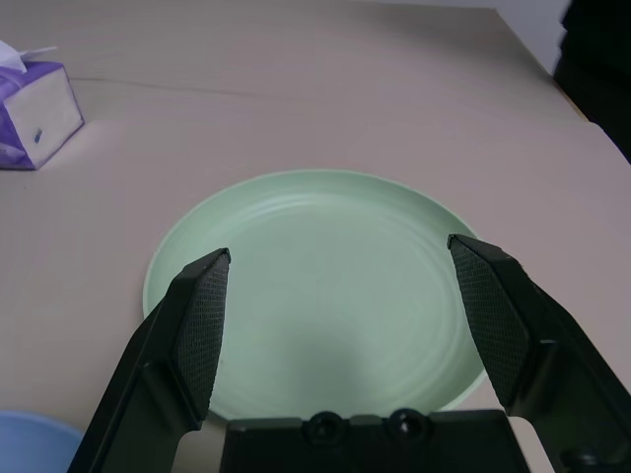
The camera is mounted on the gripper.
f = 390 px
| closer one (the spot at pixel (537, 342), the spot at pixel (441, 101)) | spot at pixel (537, 342) |
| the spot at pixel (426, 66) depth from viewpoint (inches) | 21 |
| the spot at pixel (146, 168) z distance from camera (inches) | 13 |
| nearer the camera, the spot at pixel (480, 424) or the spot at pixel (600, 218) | spot at pixel (480, 424) |
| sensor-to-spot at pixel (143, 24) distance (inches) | 26 |
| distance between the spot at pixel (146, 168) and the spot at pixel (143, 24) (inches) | 18 |
